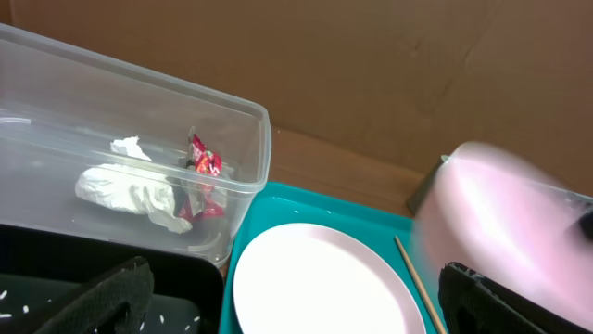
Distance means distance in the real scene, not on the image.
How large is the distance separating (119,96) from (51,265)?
215 mm

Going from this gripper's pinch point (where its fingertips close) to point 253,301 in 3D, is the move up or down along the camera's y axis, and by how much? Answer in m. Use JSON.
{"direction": "down", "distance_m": 0.080}

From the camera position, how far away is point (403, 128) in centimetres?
62.8

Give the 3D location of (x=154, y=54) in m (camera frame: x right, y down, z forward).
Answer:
(-0.259, -0.205, 0.540)

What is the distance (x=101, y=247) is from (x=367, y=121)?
1.689 feet

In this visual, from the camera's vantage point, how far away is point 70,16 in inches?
19.98

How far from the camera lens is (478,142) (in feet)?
2.131

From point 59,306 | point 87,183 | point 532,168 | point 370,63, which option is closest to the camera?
point 59,306

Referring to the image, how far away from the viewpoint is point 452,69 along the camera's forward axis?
0.566 m

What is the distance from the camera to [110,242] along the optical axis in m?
0.216

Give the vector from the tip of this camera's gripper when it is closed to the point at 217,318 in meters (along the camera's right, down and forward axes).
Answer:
(-0.059, 0.080, 0.130)

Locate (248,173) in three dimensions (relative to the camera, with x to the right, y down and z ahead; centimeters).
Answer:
(-5.2, 0.6, 32.0)

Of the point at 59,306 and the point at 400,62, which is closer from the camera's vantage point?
the point at 59,306

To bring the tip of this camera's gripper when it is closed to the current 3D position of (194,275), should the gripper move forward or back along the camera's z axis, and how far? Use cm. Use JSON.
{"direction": "forward", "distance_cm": 14.0}

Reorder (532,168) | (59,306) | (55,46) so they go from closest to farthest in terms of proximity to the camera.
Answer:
(59,306)
(55,46)
(532,168)

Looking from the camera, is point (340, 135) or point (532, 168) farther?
point (532, 168)

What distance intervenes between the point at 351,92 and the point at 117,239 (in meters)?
0.464

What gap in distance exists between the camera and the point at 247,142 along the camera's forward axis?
389 mm

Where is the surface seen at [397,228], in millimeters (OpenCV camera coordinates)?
(147, 90, 445)

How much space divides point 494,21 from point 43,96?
2.270ft

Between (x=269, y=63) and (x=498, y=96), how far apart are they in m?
0.457

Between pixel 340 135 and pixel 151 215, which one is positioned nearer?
pixel 151 215

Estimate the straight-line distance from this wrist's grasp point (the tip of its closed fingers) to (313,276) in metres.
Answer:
0.227

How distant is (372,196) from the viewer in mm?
514

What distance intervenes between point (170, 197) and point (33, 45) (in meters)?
0.233

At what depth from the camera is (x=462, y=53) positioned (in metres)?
0.551

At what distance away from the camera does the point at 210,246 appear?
29.2 cm
